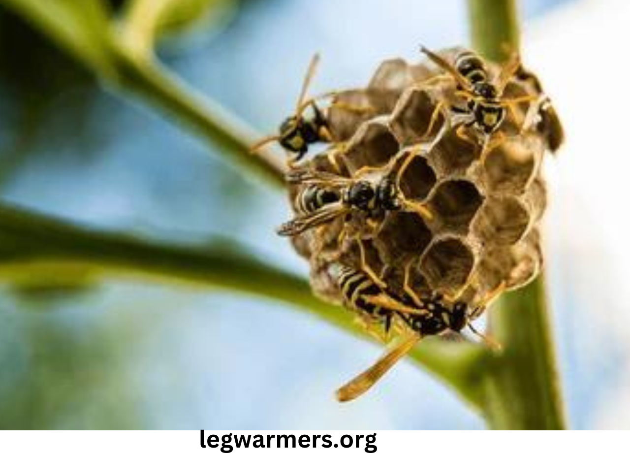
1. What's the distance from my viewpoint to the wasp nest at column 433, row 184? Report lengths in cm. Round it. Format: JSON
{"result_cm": 20}
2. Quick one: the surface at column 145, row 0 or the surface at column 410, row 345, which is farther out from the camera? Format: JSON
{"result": "surface at column 145, row 0"}
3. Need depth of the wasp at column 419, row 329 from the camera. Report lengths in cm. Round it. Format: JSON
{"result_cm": 20}
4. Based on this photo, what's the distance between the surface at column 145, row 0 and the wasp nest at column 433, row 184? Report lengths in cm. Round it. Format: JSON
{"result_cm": 7}
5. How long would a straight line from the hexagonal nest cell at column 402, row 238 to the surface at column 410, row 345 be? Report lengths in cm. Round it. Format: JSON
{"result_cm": 1}
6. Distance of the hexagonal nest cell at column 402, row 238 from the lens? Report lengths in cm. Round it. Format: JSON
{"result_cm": 20}
